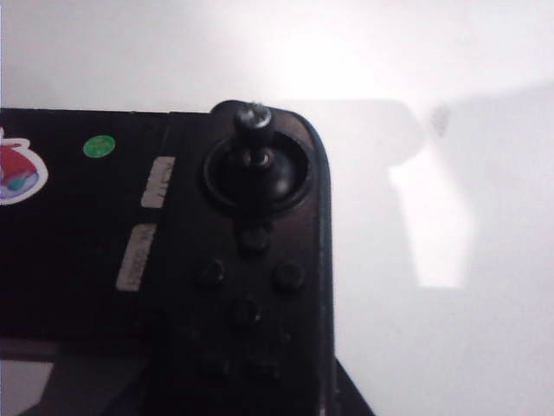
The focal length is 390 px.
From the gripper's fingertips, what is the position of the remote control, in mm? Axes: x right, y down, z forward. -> (-20, -30, 1)
